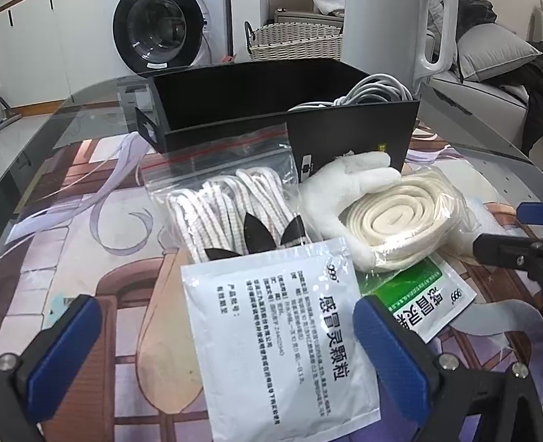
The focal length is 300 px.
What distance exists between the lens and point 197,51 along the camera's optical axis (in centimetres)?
110.2

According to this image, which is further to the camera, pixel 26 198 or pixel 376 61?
pixel 376 61

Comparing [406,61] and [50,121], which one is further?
[406,61]

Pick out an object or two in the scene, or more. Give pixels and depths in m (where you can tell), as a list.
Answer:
- green sachet [421,301]: 0.150 m
- black box [270,105]
- white sachet [279,350]: 0.112 m

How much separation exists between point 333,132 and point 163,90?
0.467 ft

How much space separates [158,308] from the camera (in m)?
0.146

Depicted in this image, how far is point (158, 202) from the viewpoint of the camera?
0.455 ft

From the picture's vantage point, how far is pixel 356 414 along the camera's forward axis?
0.106 m

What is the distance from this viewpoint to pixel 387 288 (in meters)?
0.155

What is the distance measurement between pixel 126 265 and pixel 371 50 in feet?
1.462

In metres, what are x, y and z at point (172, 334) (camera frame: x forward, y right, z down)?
(0.136, -0.048, 0.057)

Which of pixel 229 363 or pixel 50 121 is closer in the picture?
pixel 229 363

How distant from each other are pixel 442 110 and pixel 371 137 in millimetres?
326

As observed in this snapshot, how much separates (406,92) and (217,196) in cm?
15.6

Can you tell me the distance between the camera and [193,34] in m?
1.051

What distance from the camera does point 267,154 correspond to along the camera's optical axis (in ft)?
0.512

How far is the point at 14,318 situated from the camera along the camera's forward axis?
4.84 inches

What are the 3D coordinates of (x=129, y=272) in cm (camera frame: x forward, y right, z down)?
(16.1, -8.3, 3.1)
